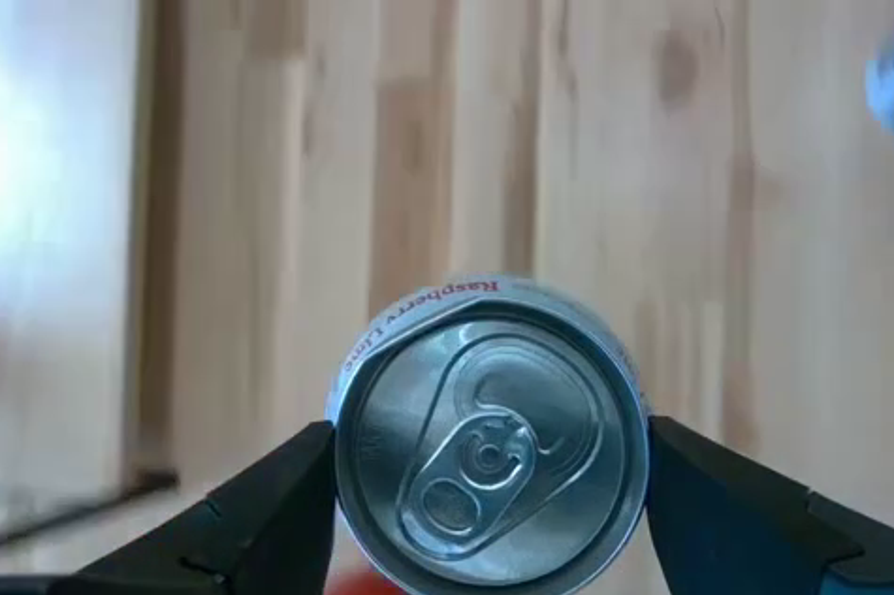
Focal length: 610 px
> In the gripper's own coordinates, how far up or down is the pink can @ 490,447 from its approach axis?
Up by 0.005 m.
